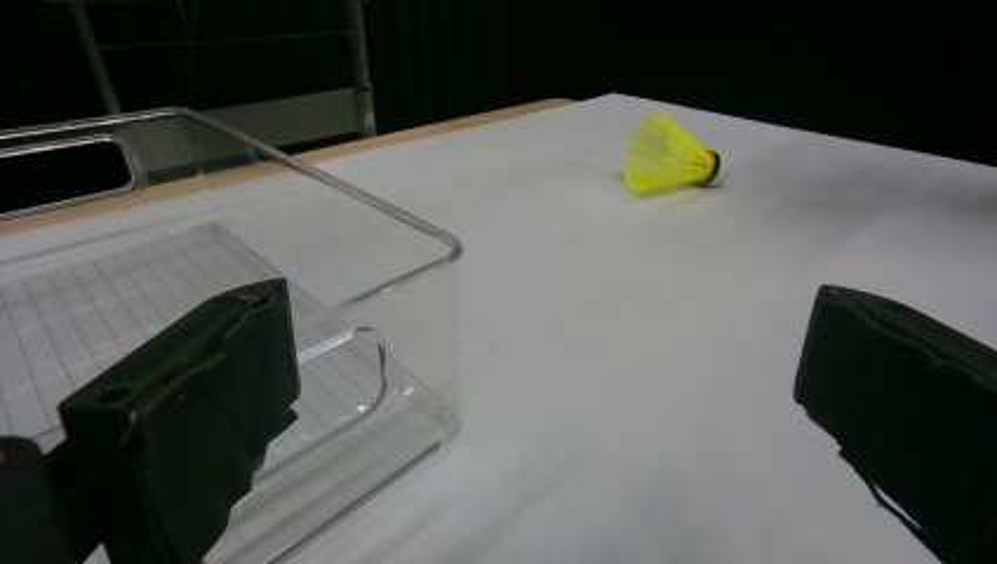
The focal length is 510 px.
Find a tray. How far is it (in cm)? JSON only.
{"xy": [389, 224], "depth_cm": 17.9}
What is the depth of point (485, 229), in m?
0.342
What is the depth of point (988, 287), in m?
0.294
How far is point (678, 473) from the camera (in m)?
0.182
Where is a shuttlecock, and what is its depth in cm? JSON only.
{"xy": [668, 153], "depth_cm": 39.1}
